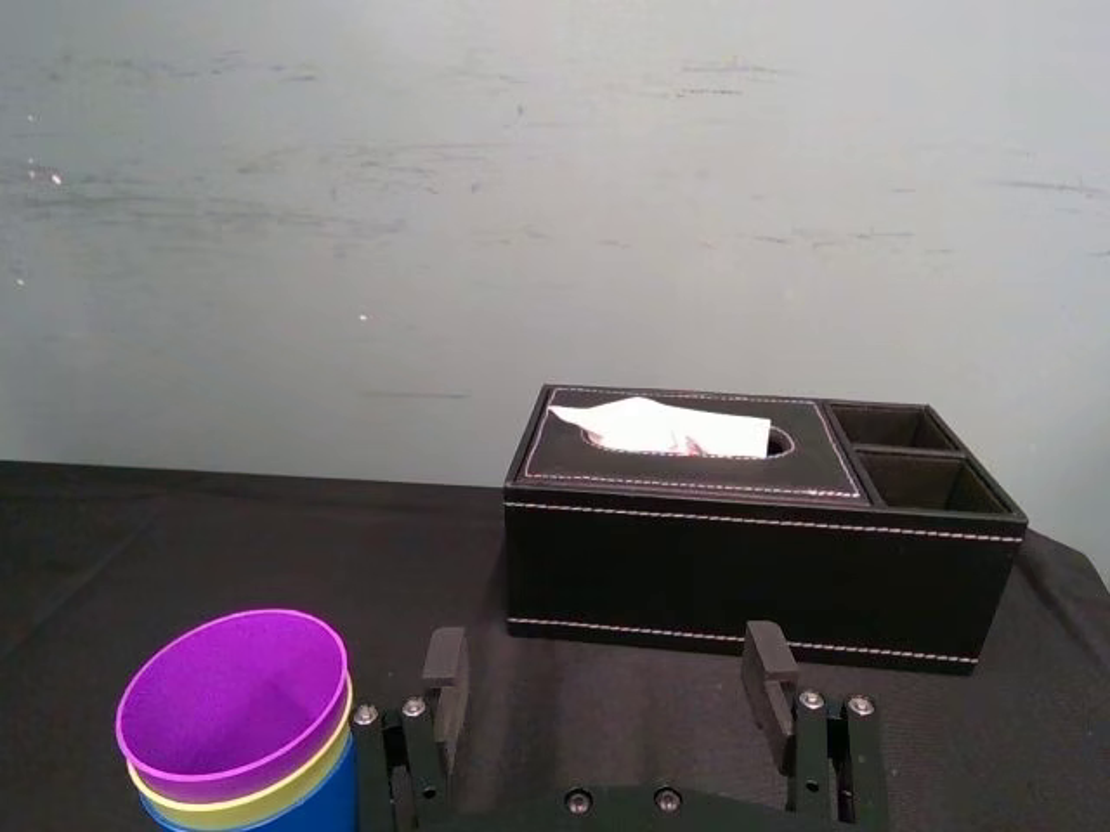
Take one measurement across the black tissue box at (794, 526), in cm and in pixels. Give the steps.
True span ≈ 23.5 cm
Edge pixels: (505, 503), (1017, 545)
Span in pixels = √((1017 - 505)² + (545 - 503)²) = 514 px
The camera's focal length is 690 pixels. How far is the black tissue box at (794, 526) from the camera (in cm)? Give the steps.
Distance = focal length · true span / span in pixels = 690 · 23.5 / 514 = 31.5 cm
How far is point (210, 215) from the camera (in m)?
0.705
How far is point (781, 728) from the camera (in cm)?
14.9
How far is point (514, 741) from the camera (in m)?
0.309
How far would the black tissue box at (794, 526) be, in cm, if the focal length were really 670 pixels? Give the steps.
Distance = focal length · true span / span in pixels = 670 · 23.5 / 514 = 30.6 cm
